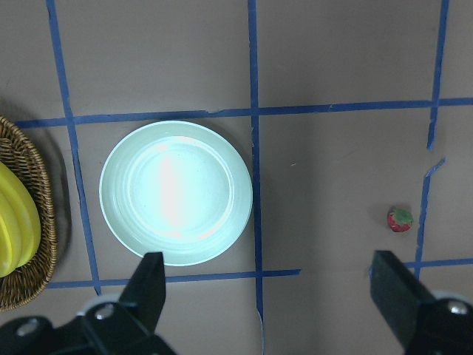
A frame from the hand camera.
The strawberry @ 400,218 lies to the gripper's right.
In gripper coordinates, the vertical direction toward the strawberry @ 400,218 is down.
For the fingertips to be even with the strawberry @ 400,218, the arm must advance 12.3 in.
